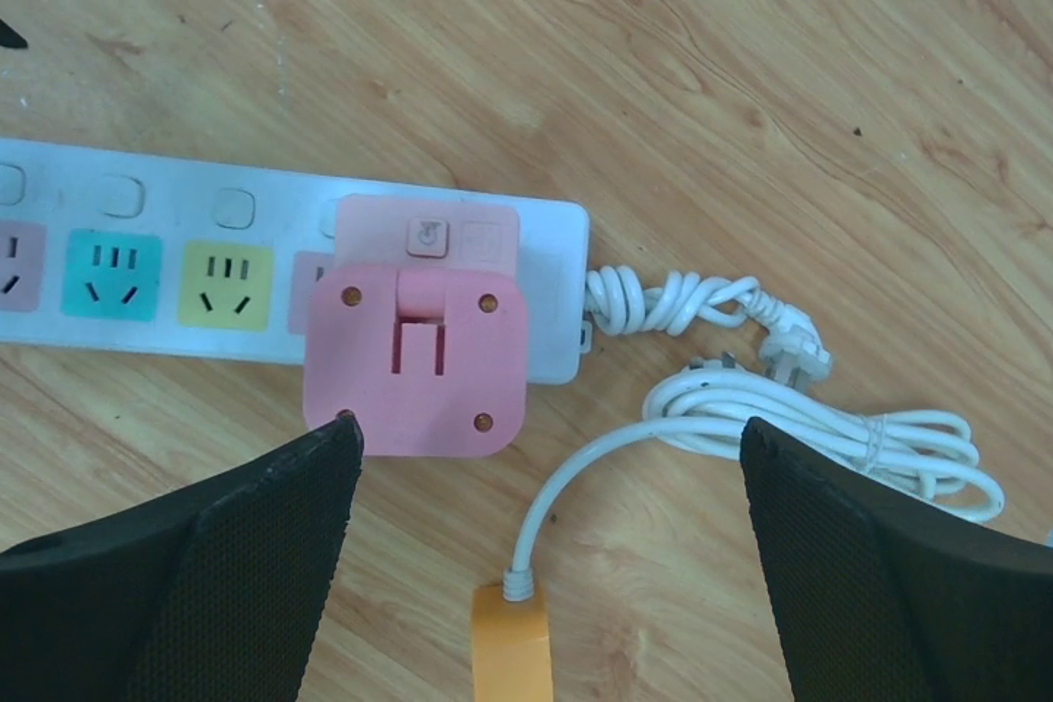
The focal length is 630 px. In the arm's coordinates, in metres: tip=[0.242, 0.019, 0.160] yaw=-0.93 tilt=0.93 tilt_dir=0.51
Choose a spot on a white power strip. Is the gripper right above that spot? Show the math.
White power strip: at (66, 193)
Where the gripper would land: (531, 419)
Error right in the picture ≈ -0.173 m
Error up in the picture ≈ 0.083 m
Picture right, in the arm's axes = (cos(yaw), sin(yaw)) = (cos(-0.93), sin(-0.93)) = (0.598, -0.802)
Picture up, in the arm's axes = (-sin(yaw), cos(yaw)) = (0.802, 0.598)
Move = error right × picture right + error up × picture up = -0.173 × (0.598, -0.802) + 0.083 × (0.802, 0.598) = (-0.037, 0.188) m
New position = tip + move = (0.242, 0.019) + (-0.037, 0.188) = (0.205, 0.207) m
Distance to move = √((-0.037)² + 0.188²) = 0.192 m
Lined up (within 0.02 m)? 0.192 ≥ 0.02, so no
